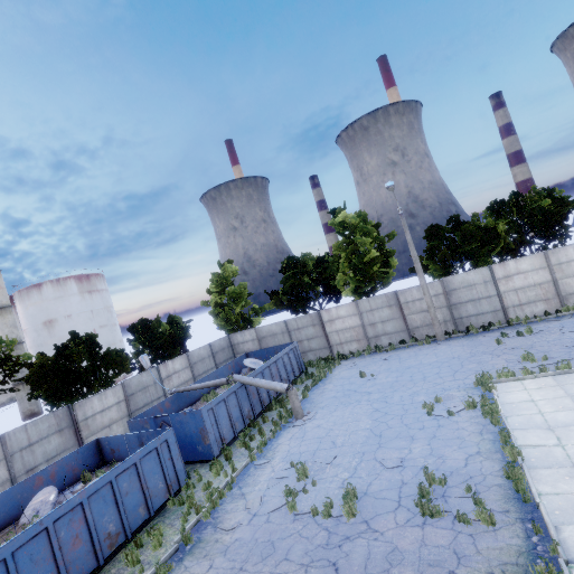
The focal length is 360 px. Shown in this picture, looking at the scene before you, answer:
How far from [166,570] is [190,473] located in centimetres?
549

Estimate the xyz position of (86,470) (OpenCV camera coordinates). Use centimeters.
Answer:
(-762, 696, 1324)

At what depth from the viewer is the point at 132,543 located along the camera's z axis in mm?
10422

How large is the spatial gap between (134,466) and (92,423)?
7.82 metres

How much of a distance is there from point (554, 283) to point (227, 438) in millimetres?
20616

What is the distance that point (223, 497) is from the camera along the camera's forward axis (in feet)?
39.1

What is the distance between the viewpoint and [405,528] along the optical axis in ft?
27.7

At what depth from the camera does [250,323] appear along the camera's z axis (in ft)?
107

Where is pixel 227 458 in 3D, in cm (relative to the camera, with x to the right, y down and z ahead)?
(-247, 703, 1465)

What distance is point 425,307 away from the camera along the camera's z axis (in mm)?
24665

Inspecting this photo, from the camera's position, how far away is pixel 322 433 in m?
14.7

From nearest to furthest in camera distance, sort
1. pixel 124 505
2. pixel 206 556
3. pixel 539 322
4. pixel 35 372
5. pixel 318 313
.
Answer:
pixel 206 556 < pixel 124 505 < pixel 35 372 < pixel 539 322 < pixel 318 313

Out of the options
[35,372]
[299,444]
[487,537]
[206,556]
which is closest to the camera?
[487,537]

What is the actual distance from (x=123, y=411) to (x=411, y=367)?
15966mm

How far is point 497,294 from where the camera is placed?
2322cm

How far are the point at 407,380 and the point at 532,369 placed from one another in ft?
16.6

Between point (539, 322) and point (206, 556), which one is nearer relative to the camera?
point (206, 556)

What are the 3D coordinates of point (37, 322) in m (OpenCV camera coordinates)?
(-35.82, 5.15, 49.37)

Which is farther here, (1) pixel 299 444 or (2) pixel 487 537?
(1) pixel 299 444

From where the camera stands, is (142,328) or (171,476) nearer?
(171,476)

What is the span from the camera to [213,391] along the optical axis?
68.9 feet

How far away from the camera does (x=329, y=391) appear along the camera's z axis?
19.9m

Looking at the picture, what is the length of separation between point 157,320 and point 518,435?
79.7ft
